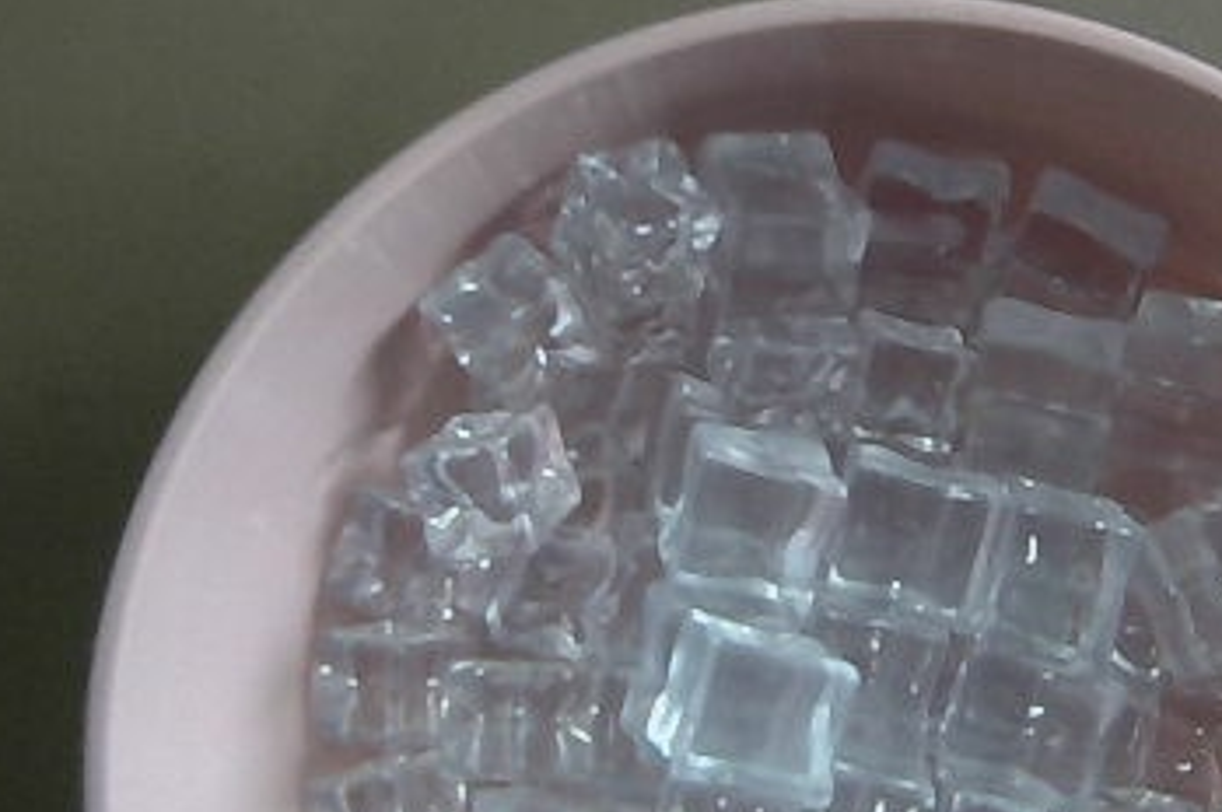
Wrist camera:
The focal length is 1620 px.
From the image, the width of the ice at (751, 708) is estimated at 2.8 cm.
